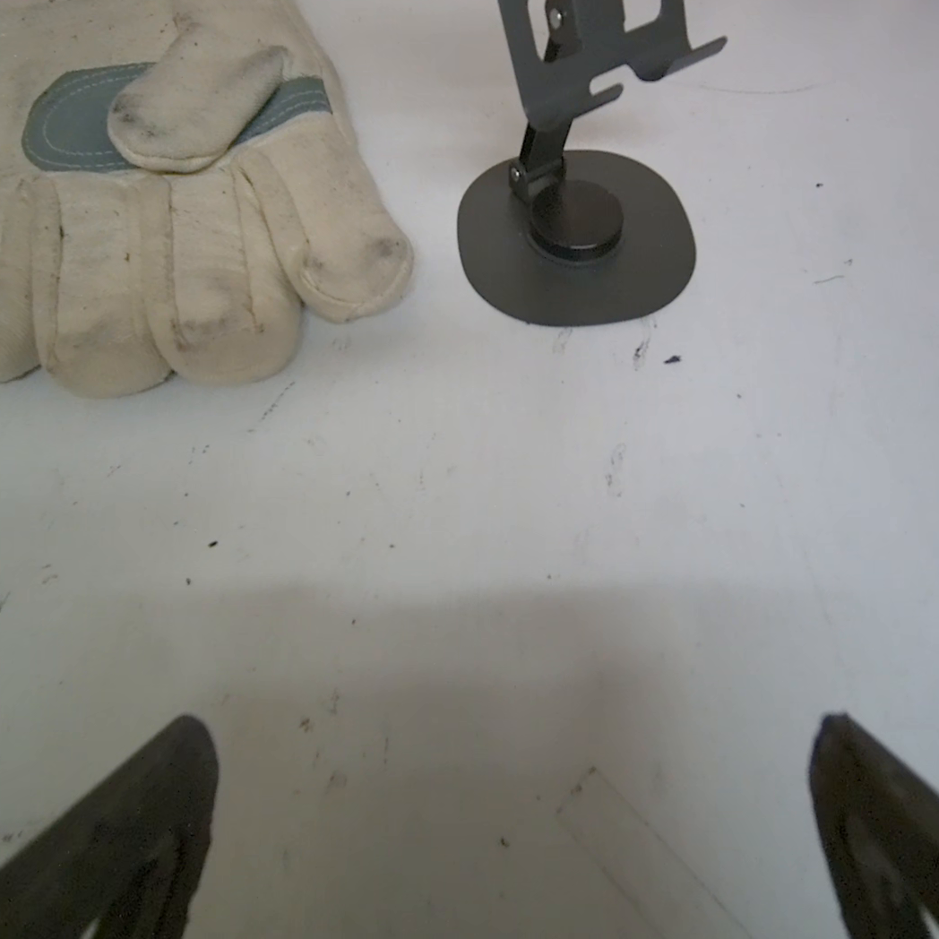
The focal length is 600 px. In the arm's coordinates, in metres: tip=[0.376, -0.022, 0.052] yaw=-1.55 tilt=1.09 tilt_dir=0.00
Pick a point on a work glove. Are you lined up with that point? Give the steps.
Work glove: at (160, 178)
Spot straight below the gripper: (509, 777)
Error right in the picture: about -0.118 m
Error up in the picture: about 0.163 m
Picture right, in the arm's axes = (cos(yaw), sin(yaw)) = (cos(-1.55), sin(-1.55)) = (0.021, -1.000)
Picture up, in the arm's axes = (-sin(yaw), cos(yaw)) = (1.000, 0.021)
Move = error right * picture right + error up * picture up = -0.118 * (0.021, -1.000) + 0.163 * (1.000, 0.021) = (0.161, 0.121) m
New position = tip + move = (0.376, -0.022) + (0.161, 0.121) = (0.537, 0.099) m
Distance to move = sqrt(0.161^2 + 0.121^2) = 0.201 m
Lined up (within 0.02 m)? 0.201 >= 0.02, so no
